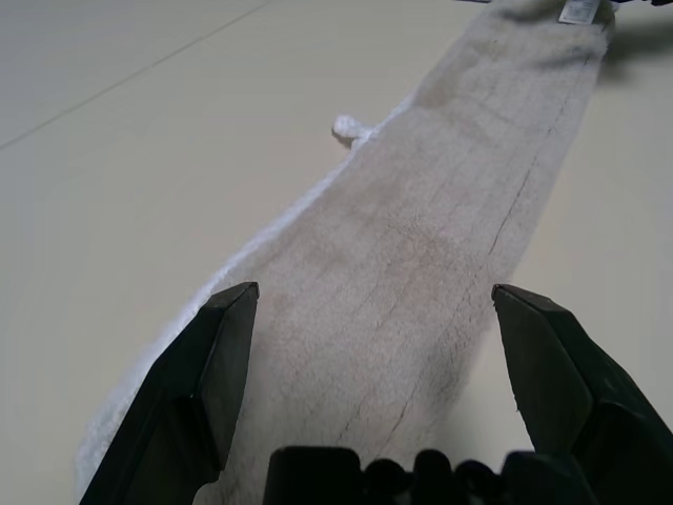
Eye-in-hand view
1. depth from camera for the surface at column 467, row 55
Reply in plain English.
Somewhere near 36.4 cm.
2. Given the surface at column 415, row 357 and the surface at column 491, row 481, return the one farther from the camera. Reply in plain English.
I'd go with the surface at column 415, row 357.
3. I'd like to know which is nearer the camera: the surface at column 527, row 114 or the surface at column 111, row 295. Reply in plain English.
Closer: the surface at column 111, row 295
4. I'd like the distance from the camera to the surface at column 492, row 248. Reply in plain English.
About 22.1 cm.
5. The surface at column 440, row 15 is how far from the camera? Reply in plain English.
About 42.2 cm.
